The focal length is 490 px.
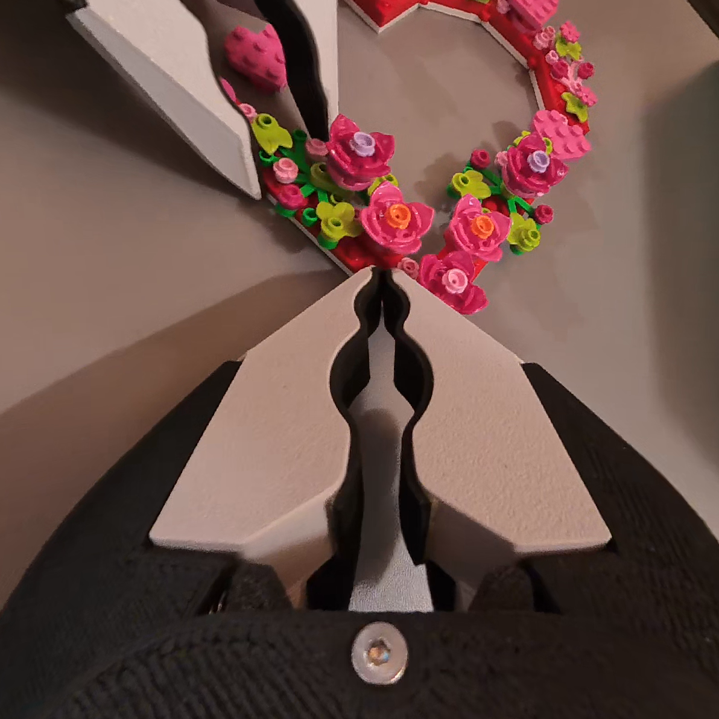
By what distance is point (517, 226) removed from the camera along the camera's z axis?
17.1 cm

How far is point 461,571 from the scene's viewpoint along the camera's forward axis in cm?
7.7

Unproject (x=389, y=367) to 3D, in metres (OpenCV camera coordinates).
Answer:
(0.011, 0.002, 0.159)

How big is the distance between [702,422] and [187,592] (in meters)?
0.212

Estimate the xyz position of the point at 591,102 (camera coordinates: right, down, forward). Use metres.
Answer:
(0.104, -0.114, 0.200)

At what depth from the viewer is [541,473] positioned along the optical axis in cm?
7.4

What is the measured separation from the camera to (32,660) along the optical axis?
2.31 inches

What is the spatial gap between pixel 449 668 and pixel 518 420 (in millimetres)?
42

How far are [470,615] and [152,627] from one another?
0.036 meters

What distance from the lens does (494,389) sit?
8.9 cm

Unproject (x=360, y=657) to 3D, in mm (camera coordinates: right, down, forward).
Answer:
(0, 31, 54)

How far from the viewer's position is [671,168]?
236 millimetres

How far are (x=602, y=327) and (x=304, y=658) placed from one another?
0.592ft

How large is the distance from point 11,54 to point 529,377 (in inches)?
6.83

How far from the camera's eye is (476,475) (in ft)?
0.245

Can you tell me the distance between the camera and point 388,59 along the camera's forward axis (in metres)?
0.192

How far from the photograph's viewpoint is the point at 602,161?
21.9cm

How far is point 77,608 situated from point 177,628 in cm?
1.5
